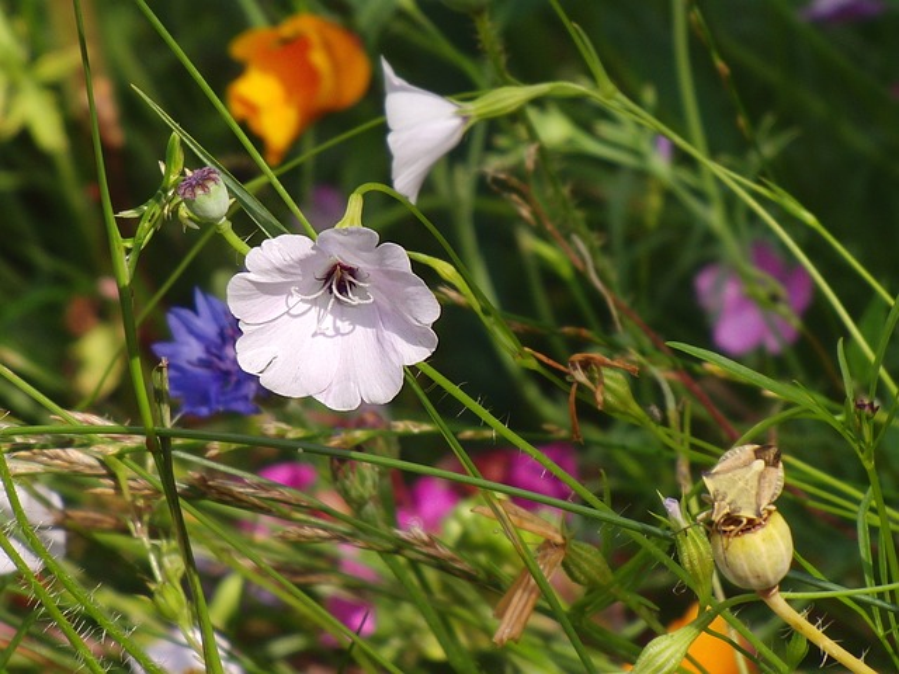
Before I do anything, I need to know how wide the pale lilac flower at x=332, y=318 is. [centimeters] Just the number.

2.5

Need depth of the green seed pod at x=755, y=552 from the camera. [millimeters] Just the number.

206

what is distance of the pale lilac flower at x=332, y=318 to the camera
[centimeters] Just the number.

23.5

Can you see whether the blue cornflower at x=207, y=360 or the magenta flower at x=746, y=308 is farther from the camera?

magenta flower

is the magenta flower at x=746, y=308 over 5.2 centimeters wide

No.

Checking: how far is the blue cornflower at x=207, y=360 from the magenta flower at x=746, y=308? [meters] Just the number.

0.129

